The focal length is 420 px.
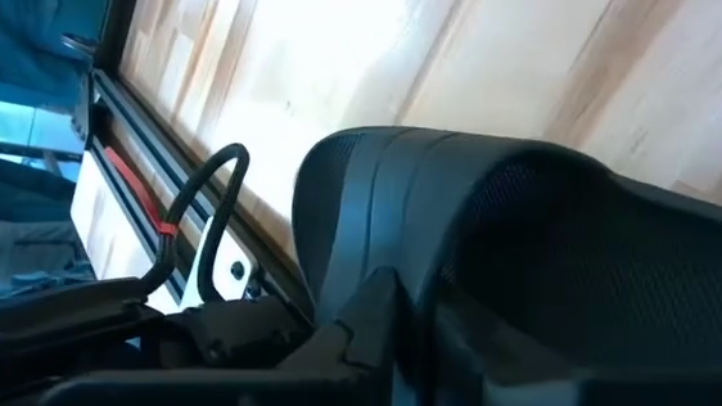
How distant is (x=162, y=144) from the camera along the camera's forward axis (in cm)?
29.7

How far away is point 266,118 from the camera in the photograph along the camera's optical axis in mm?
249

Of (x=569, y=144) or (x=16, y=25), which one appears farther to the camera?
(x=16, y=25)

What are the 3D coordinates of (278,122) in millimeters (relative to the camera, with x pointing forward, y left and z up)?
(241, 48, 46)

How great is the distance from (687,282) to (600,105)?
0.193ft

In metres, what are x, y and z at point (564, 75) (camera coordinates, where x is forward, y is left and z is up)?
(0.141, -0.069, 0.044)

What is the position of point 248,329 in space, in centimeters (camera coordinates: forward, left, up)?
(15.8, 4.3, -4.8)

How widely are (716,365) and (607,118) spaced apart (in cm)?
7.5

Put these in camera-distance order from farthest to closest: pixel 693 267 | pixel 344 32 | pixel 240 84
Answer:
pixel 240 84, pixel 344 32, pixel 693 267

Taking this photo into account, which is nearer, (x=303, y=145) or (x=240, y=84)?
(x=303, y=145)

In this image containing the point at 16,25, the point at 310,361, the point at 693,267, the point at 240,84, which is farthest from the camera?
the point at 16,25

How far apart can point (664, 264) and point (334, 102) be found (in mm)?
155

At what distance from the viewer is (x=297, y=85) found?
0.762 feet

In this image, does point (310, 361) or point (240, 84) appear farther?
point (240, 84)

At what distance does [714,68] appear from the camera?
4.54 inches

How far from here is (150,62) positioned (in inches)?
14.25

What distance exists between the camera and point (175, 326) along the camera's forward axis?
149 millimetres

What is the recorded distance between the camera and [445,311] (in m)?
0.08

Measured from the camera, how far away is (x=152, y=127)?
0.32m

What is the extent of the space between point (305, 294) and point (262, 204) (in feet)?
0.23

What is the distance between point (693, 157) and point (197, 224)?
0.26 metres

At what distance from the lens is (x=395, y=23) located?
190 mm

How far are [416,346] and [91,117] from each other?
0.43 meters
